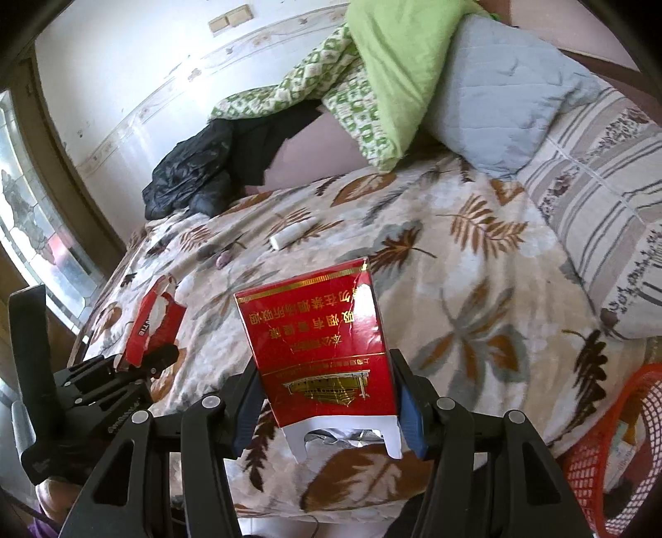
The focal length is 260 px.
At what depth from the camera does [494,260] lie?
0.899 ft

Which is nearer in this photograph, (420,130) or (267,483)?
(267,483)

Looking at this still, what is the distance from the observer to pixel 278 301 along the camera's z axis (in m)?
0.094

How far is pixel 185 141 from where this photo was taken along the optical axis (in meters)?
0.698

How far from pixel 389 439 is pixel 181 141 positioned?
3.563 feet

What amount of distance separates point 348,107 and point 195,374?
66.2cm

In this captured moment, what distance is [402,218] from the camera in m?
0.383

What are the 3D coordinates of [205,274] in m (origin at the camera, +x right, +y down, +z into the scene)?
(-0.241, -0.022, 0.469)

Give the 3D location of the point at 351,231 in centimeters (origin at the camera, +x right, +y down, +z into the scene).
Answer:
(4.2, -9.2, 42.4)

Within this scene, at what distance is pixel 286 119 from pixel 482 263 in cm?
66.1

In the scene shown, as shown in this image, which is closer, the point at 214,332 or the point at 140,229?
the point at 214,332

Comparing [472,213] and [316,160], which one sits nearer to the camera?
[472,213]

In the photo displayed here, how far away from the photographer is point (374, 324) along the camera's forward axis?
0.295 feet

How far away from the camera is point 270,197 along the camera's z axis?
2.231ft

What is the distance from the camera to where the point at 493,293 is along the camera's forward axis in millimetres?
246

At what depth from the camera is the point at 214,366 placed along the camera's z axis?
304 mm

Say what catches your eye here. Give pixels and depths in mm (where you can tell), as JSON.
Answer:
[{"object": "red cigarette pack", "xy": [319, 352], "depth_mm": 92}, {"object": "red mesh basket", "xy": [621, 439]}]

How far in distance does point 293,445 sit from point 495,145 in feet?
1.910
